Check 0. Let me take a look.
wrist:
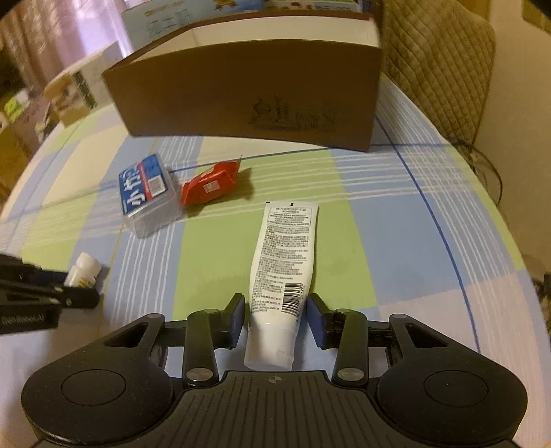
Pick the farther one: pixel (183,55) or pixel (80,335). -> pixel (183,55)
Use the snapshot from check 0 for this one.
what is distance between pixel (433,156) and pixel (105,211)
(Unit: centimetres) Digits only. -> 38.3
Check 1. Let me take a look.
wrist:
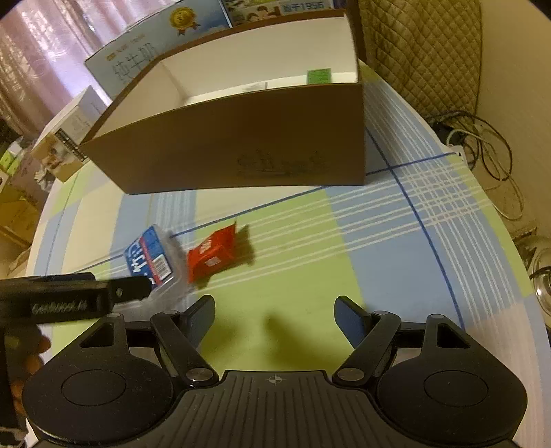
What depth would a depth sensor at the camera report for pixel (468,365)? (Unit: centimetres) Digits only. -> 5.0
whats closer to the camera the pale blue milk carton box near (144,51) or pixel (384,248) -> pixel (384,248)
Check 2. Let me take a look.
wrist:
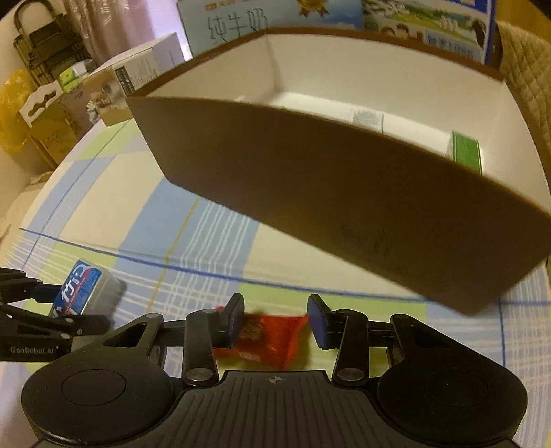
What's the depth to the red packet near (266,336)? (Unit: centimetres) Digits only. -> 14.8
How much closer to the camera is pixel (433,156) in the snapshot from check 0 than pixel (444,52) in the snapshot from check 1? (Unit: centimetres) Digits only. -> 18.8
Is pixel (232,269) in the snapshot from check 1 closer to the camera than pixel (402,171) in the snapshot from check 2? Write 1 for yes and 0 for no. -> 0
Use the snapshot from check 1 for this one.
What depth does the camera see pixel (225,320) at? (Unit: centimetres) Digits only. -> 22.1
